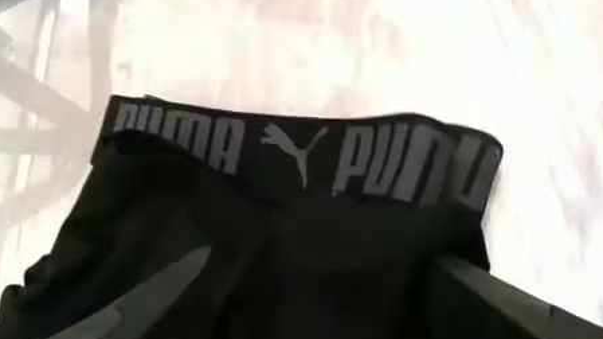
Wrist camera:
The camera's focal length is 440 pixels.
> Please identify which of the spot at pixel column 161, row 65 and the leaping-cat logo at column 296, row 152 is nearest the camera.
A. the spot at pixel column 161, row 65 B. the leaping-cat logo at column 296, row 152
B
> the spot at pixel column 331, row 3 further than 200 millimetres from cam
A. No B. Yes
B
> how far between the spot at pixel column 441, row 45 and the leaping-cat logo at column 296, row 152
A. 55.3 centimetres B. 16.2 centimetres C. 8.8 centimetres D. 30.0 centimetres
C
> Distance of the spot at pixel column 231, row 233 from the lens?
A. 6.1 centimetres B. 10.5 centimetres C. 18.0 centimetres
C
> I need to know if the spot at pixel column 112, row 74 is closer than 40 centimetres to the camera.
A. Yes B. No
A
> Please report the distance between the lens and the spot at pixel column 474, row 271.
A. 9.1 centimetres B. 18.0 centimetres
A
